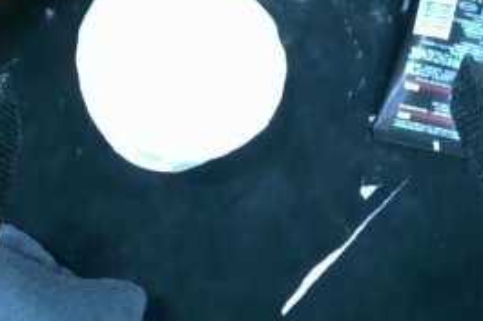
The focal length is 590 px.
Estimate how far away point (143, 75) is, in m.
0.282
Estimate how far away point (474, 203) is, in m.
0.335
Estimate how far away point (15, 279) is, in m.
0.237
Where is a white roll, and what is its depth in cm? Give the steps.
Location: (181, 48)
Opposite edges: (83, 96), (276, 31)
Apparent size = sqrt((276 - 83)^2 + (96 - 31)^2) = 204 px
Physical size ≈ 10.4 cm
Distance from the camera = focal length * physical size / apparent size = 590 * 10.4 / 204 = 30.1 cm
